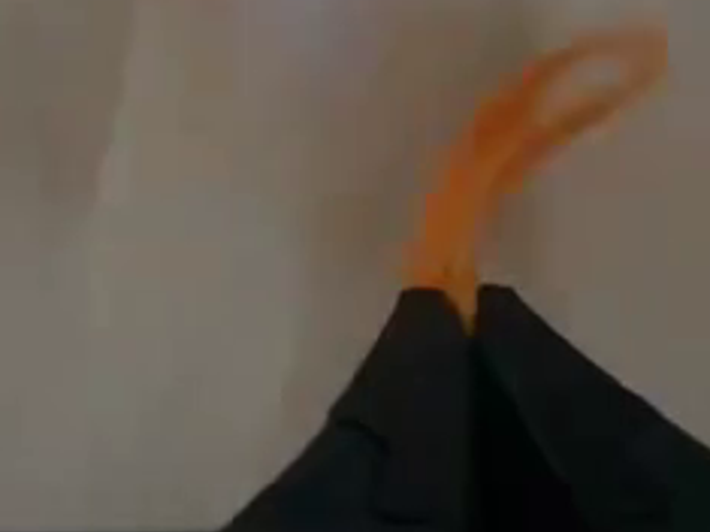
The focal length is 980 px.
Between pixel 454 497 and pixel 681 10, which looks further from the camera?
pixel 681 10

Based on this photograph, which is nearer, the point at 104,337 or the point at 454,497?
the point at 454,497

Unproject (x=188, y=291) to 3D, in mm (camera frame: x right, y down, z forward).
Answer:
(-30, 4, 179)

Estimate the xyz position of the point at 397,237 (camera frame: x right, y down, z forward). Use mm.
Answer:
(8, -6, 179)

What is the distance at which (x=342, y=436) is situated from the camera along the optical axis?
0.073 m

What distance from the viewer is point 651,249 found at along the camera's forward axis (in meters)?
0.174

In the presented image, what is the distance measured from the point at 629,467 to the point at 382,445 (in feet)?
0.057

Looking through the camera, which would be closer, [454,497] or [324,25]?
[454,497]

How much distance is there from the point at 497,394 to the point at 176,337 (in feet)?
0.330

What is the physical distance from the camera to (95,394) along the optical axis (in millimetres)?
174

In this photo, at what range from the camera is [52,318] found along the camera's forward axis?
18.0cm

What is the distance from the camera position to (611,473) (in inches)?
2.68

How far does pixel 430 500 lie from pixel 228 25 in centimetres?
15.2

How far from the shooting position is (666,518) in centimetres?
6.2

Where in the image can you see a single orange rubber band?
(524, 134)

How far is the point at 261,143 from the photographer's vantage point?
0.189 meters

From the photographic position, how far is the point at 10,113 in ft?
0.644

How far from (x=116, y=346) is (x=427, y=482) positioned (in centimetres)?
12.0
